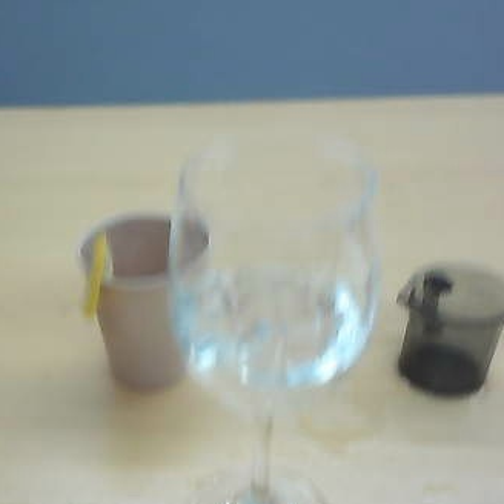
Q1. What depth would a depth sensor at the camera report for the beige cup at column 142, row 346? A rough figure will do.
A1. 0.41 m

